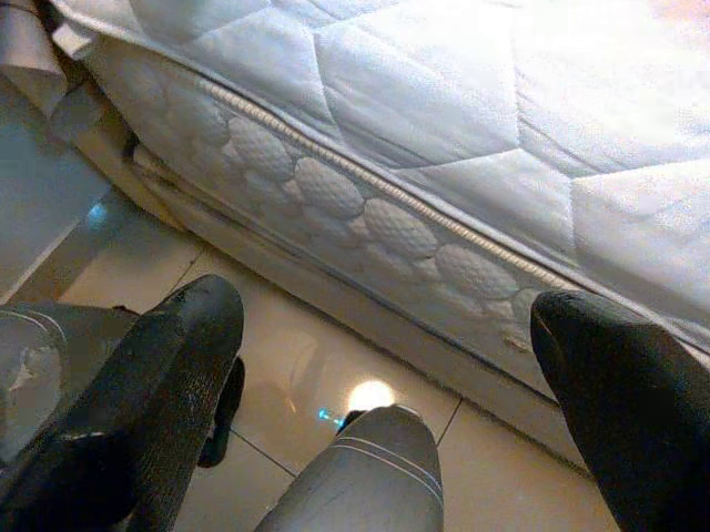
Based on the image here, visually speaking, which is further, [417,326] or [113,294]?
[113,294]

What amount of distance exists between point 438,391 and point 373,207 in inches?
18.83

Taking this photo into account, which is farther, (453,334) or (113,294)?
(113,294)

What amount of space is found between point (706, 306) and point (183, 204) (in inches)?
24.62

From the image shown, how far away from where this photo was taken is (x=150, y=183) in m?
0.677

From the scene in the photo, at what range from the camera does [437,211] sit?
32.4cm

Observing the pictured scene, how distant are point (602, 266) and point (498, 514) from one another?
1.812 feet

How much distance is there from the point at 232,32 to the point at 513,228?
0.240 metres

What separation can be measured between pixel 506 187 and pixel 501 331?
0.559 ft

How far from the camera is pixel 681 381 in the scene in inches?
2.45

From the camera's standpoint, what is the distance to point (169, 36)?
0.349m

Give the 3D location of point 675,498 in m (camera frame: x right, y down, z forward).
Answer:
(0.044, 0.032, 0.062)

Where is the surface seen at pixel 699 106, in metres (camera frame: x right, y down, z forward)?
(0.183, -0.082, 0.238)

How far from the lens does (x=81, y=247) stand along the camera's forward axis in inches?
33.81

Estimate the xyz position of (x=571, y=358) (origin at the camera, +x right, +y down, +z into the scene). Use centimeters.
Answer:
(4.1, 1.8, 8.5)

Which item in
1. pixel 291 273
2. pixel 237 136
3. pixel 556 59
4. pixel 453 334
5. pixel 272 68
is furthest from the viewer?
pixel 291 273

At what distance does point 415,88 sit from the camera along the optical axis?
27.9cm

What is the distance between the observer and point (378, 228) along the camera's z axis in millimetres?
383

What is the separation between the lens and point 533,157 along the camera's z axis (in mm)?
265

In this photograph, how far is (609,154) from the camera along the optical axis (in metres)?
0.250

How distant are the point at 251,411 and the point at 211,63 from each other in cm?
58.4

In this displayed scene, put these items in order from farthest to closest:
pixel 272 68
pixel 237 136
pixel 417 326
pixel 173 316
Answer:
pixel 417 326 → pixel 237 136 → pixel 272 68 → pixel 173 316

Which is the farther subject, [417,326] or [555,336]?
[417,326]
